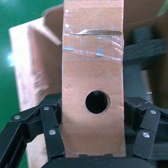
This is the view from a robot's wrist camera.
How much distance separates the camera from the point at (11,10) (inches)? Number only.
Answer: 19.8
is the point at (12,86) closer than 26 inches to the camera
Yes or no?
Answer: Yes
Let me know the depth of the point at (13,13). Give it in inches. Number only.
Answer: 19.7
Estimate depth: the point at (33,20). Give it in inches. Number only.
Answer: 19.1
What's the depth to the point at (1,54) (inches)? Number only.
Answer: 19.8
How far is the point at (12,11) located from the point at (33,20) (inches)? Number only.
Answer: 3.4
